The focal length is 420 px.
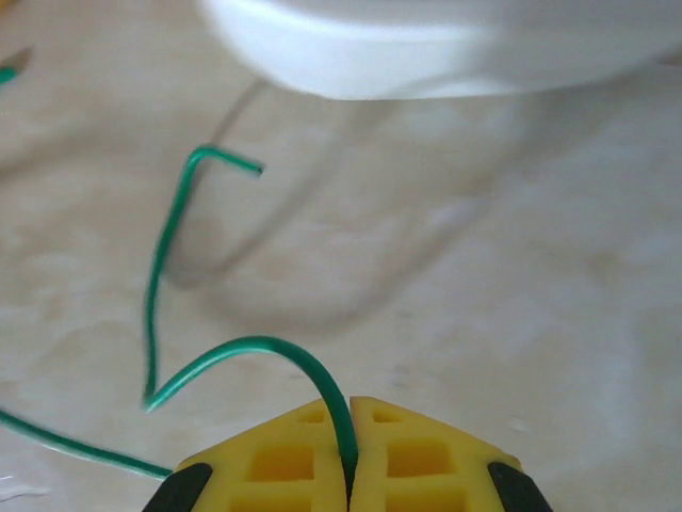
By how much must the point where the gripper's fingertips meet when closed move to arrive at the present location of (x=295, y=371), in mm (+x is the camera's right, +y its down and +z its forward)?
(-14, -2, 33)

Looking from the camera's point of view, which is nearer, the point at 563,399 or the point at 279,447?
the point at 279,447

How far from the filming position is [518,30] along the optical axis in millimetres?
131

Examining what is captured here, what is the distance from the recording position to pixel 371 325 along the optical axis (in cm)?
12.9

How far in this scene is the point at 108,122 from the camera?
0.122 meters

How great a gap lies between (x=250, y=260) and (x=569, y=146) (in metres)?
0.108

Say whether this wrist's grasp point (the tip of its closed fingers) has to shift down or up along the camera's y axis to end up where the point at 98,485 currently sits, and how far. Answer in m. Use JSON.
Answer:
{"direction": "down", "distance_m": 0.031}

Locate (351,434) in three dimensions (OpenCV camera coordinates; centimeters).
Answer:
(0.2, 3.0, 7.1)

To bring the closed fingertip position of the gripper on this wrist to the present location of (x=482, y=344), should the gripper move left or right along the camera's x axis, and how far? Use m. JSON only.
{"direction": "right", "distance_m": 0.044}

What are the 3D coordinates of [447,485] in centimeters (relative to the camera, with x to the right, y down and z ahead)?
(1.5, 3.2, 5.9)

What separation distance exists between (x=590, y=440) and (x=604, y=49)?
127 millimetres

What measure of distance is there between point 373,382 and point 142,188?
0.296ft

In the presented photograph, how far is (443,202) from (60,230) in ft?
0.375

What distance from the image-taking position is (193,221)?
0.124 m

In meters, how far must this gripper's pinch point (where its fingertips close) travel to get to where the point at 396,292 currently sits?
0.047

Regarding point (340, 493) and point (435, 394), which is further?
point (435, 394)

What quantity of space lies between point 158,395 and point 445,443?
9.0 centimetres

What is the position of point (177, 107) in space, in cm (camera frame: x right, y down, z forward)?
(-4.8, -4.5, 12.3)

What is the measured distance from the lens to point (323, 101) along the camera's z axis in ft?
0.416

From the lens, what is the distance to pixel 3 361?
0.119 m

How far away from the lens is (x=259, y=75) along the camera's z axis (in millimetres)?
125

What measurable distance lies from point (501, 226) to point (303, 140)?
0.067 m

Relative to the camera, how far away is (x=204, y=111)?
0.407 ft

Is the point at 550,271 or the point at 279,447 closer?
the point at 279,447

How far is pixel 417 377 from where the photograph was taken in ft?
0.427
